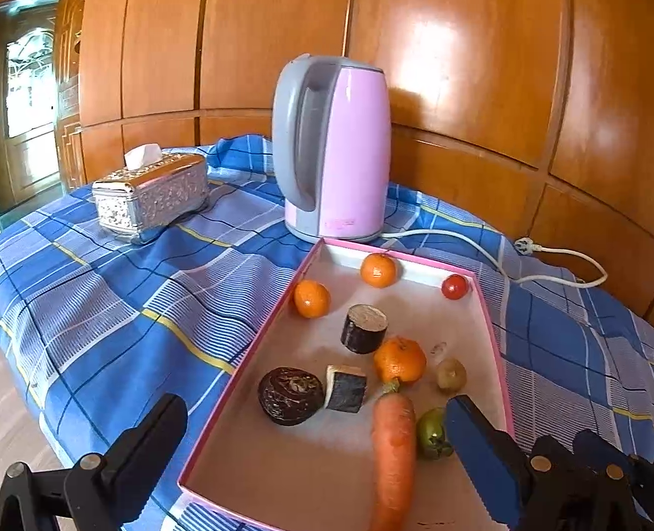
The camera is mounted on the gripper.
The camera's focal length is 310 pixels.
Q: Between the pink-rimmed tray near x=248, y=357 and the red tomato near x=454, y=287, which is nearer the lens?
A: the pink-rimmed tray
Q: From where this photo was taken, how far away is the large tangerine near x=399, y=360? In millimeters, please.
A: 206 mm
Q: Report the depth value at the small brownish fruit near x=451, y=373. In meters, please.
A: 0.212 m
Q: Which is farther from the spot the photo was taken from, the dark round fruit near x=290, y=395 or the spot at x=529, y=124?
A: the spot at x=529, y=124
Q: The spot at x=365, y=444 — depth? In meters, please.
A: 0.176 m
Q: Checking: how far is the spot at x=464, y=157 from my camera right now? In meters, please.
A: 0.491 m
